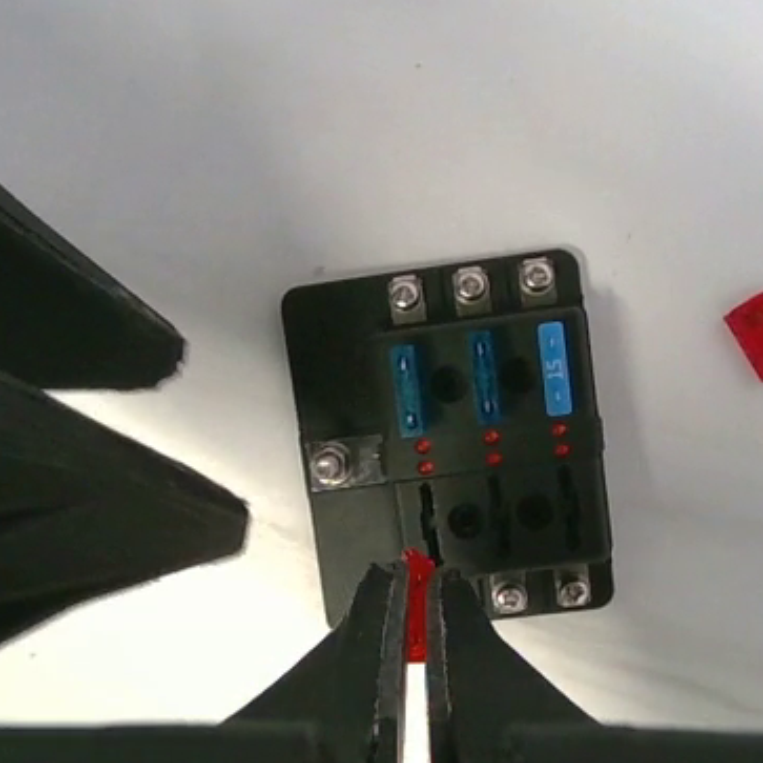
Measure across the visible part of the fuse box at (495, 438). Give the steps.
Actual size ≈ 7.0 cm
Endpoints: (303, 465), (603, 424)
Size in pixels = sqrt((603 - 303)^2 + (465 - 424)^2) = 303 px
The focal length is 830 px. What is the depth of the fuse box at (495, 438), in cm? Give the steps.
Depth = focal length * actual size / size in pixels = 830 * 7.0 / 303 = 19.2 cm
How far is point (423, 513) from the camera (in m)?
0.188
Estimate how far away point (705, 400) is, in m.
0.195
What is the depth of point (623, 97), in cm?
18.8
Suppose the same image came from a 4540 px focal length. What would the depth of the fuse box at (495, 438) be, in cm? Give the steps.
Depth = focal length * actual size / size in pixels = 4540 * 7.0 / 303 = 104.9 cm
